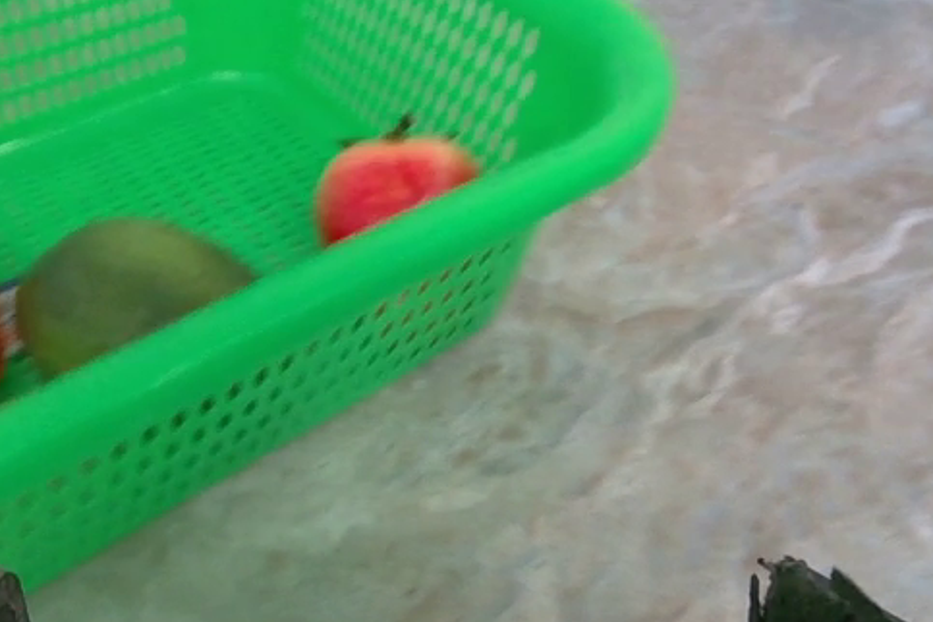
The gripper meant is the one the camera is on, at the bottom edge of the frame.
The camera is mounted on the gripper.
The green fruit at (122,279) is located 5.4 inches from the end effector's fingertips.
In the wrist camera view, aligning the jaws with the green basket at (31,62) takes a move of 5.9 inches left and 1.4 inches up.
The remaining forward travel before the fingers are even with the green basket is 10.4 inches.
